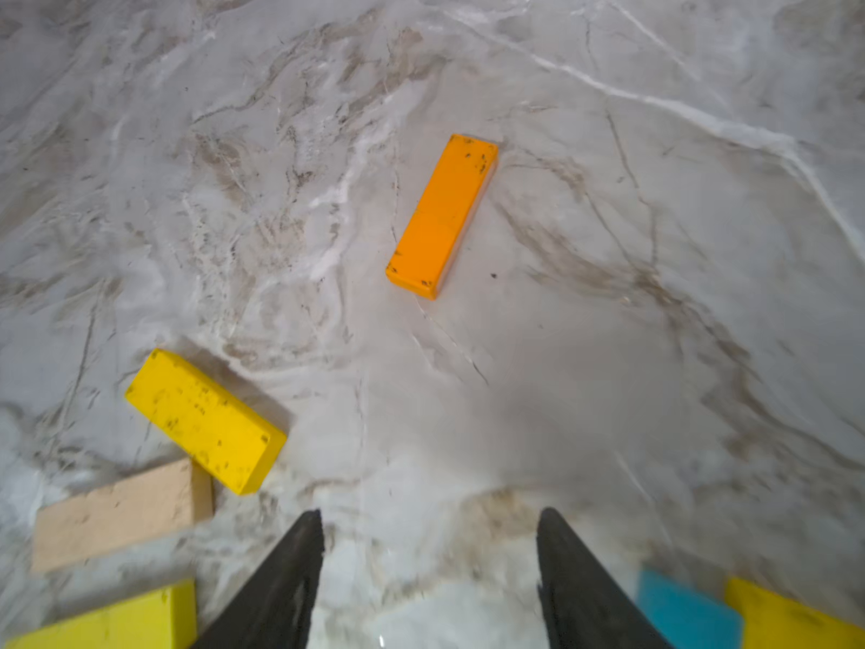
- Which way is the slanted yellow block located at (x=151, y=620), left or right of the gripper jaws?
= left
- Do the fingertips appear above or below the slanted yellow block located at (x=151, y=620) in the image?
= above
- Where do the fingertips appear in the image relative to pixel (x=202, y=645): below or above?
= above
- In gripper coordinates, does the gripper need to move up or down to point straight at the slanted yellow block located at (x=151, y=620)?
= down
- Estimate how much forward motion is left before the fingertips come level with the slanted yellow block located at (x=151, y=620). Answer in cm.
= 2.5
